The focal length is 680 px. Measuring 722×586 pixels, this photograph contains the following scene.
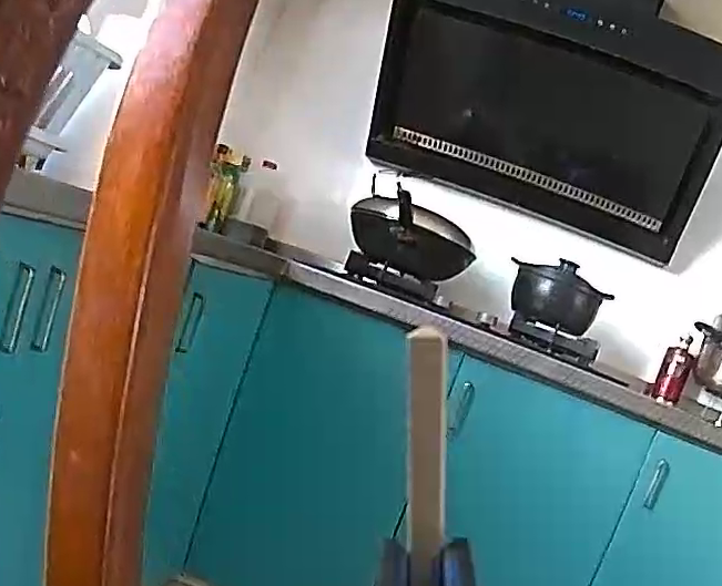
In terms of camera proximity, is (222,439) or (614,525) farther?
(222,439)

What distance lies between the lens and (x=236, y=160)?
2022 mm

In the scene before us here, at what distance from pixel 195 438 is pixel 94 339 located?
1162mm

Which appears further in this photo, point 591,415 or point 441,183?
point 441,183

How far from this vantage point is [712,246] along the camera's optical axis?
178.3 cm

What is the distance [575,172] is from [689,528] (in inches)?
38.15

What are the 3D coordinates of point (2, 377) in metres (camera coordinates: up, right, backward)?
(-0.086, -0.428, -0.728)

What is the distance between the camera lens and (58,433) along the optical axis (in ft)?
0.730

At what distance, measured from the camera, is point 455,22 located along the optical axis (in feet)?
5.455

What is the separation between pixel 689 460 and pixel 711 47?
96.3 centimetres

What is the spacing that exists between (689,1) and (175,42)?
1741 mm

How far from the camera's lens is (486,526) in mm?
1327

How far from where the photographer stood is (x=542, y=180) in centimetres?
180.1

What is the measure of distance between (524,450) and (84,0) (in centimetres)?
128.6

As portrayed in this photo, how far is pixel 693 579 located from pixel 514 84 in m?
1.278

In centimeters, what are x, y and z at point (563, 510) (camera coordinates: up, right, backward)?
(-43.8, 41.2, -129.4)

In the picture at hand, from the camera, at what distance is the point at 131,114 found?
230 mm

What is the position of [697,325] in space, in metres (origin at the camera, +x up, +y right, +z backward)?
(-0.066, 0.893, -1.665)

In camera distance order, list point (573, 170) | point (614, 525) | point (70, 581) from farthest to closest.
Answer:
point (573, 170)
point (614, 525)
point (70, 581)

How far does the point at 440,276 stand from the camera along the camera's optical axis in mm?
1633

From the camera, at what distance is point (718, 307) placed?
1.756 m

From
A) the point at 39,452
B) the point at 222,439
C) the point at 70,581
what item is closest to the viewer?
the point at 70,581

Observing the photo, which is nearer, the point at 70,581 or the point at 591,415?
the point at 70,581
